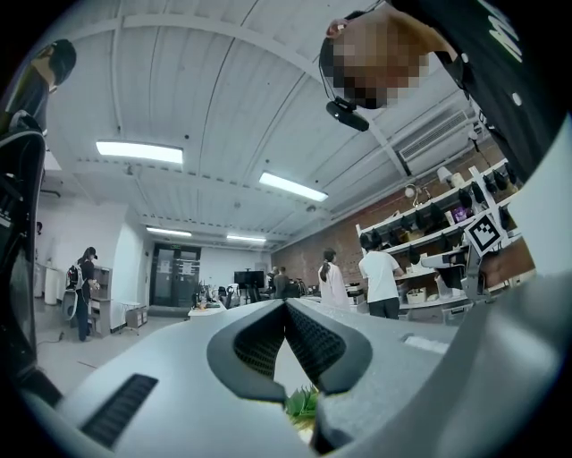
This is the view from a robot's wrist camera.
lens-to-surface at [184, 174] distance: 1.87 m
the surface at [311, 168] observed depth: 2.14 m
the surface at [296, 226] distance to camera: 4.43 m
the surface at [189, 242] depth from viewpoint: 4.33 m
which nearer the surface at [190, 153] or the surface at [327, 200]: the surface at [190, 153]
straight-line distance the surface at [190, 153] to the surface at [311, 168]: 1.90 m
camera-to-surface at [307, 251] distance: 4.22 m
